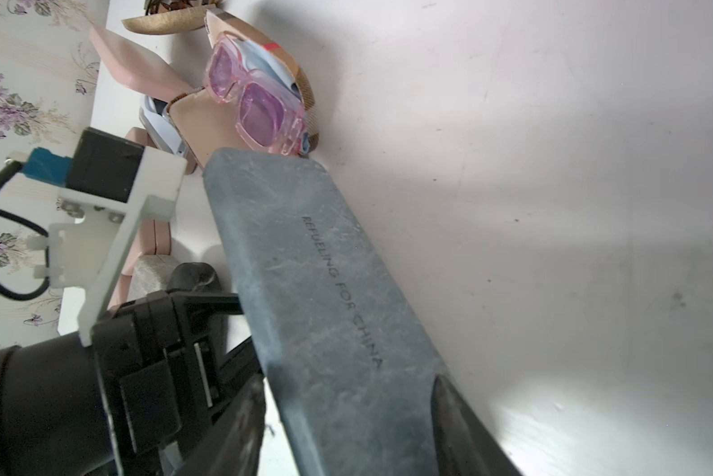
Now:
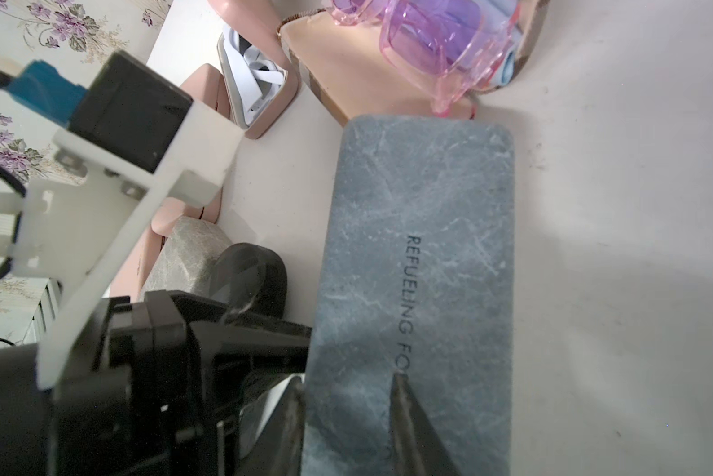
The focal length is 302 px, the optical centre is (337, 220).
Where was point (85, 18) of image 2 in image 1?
[23, 104]
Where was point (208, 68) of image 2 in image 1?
[136, 130]
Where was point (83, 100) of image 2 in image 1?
moved
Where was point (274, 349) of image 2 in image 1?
moved
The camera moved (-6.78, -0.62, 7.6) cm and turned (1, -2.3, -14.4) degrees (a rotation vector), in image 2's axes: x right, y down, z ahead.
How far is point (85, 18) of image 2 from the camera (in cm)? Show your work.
Match in image 1: (23, 104)
Lens distortion: small, but non-square pixels can throw off triangulation
Depth: about 52.7 cm
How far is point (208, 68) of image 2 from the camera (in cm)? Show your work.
Match in image 1: (136, 130)
Lens distortion: small, but non-square pixels can throw off triangulation
Depth: about 27.8 cm
